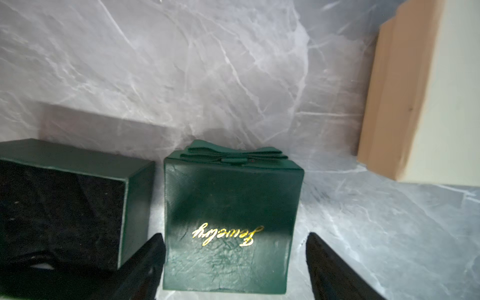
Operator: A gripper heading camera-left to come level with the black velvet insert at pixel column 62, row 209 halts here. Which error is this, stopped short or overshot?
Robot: stopped short
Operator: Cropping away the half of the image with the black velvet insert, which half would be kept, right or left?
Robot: right
